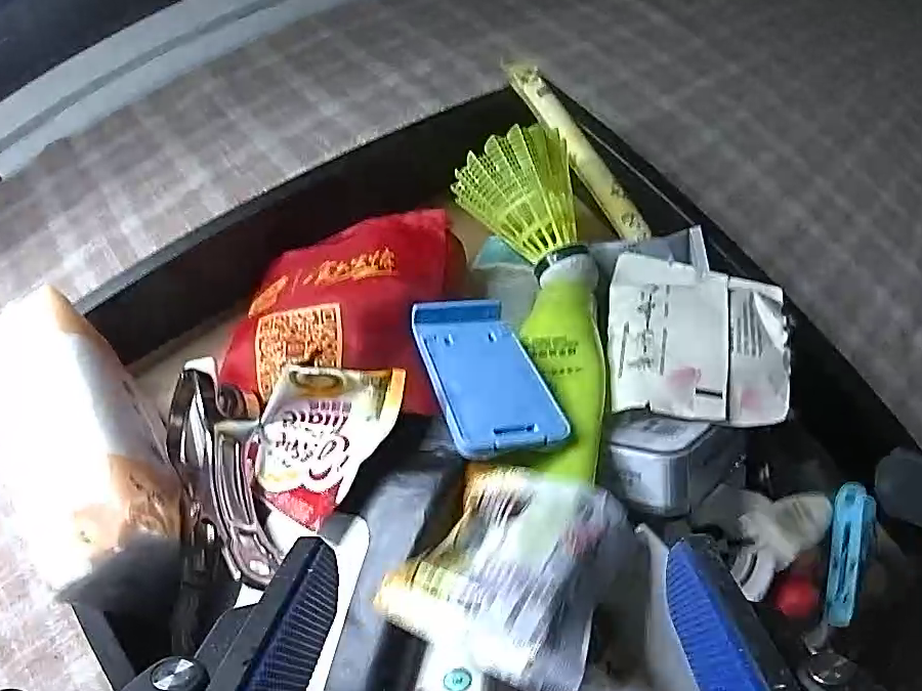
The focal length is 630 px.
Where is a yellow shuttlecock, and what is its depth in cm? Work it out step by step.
Pixel: (524, 187)
Opposite edges: (482, 148), (578, 228)
Apparent size = sqrt((578 - 482)^2 + (228 - 148)^2) = 125 px
Real size: about 5.1 cm
Distance from the camera = focal length * real size / apparent size = 630 * 5.1 / 125 = 25.7 cm
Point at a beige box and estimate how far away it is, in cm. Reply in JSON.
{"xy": [51, 423], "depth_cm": 14.9}
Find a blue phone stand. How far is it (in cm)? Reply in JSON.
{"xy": [480, 370], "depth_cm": 19.0}
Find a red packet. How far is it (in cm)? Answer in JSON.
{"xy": [341, 300], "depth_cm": 20.6}
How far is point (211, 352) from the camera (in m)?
0.247
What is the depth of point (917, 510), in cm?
12.4
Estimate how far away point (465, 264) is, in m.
0.246
